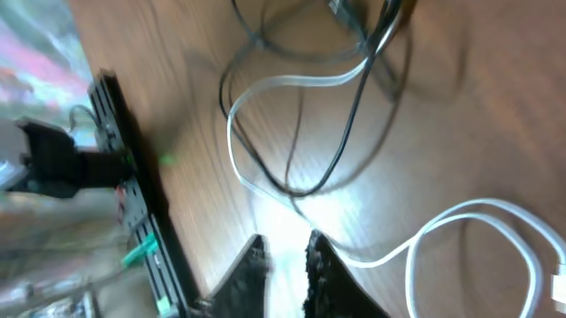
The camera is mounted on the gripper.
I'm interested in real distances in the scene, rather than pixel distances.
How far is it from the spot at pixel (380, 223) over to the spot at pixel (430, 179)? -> Straight line: 0.057 m.
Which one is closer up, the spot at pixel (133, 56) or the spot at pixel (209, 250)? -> The closer one is the spot at pixel (209, 250).
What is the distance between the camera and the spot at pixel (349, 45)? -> It's 0.284 m away.
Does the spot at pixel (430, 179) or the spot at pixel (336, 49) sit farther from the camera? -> The spot at pixel (336, 49) is deeper.
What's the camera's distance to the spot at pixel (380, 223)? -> Looks like 0.260 m.
